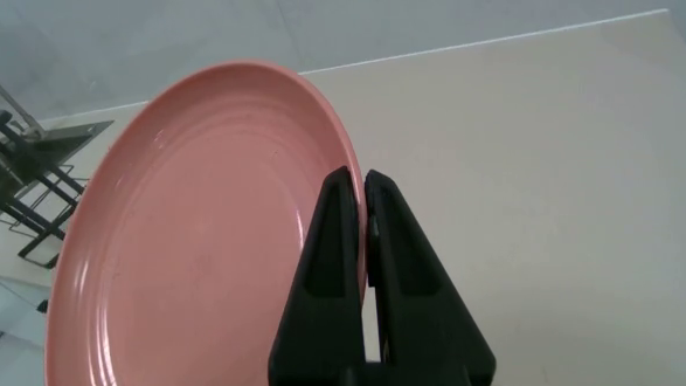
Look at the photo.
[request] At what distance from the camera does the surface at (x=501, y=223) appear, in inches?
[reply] Roughly 14 in.
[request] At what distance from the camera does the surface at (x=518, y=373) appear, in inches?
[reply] Roughly 11 in.
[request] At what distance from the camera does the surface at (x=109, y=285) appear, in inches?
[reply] Roughly 7 in.
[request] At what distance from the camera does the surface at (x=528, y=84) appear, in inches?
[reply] Roughly 20 in.
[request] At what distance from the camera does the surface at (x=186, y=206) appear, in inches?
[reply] Roughly 7 in.
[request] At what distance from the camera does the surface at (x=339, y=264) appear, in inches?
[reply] Roughly 3 in.
